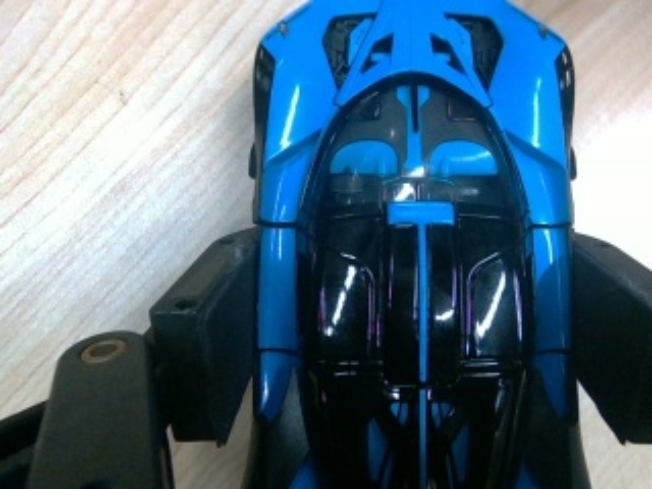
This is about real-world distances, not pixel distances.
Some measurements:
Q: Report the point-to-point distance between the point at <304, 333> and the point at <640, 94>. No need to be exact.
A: roughly 4 in
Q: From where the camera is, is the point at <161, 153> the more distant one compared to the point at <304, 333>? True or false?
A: true
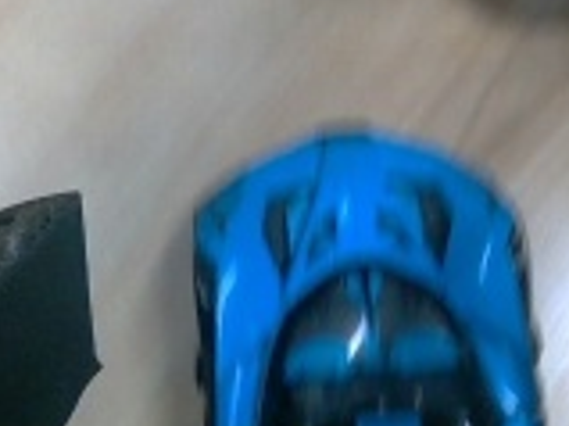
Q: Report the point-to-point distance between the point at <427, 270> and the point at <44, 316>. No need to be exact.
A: roughly 3 in
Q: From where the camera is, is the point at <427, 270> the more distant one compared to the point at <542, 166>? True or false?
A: false
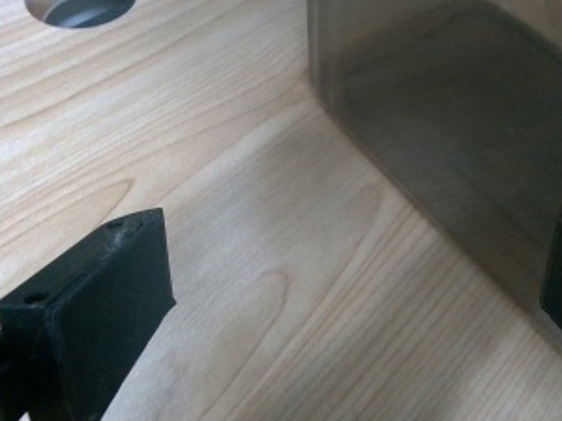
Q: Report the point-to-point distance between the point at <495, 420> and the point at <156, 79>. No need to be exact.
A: roughly 7 in
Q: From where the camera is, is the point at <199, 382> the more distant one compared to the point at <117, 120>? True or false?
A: false
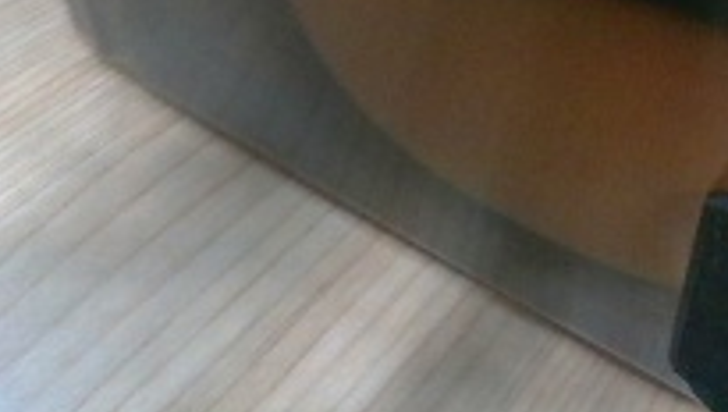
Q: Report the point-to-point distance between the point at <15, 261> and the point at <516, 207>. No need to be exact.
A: roughly 4 in
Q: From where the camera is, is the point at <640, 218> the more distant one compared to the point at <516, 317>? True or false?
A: false
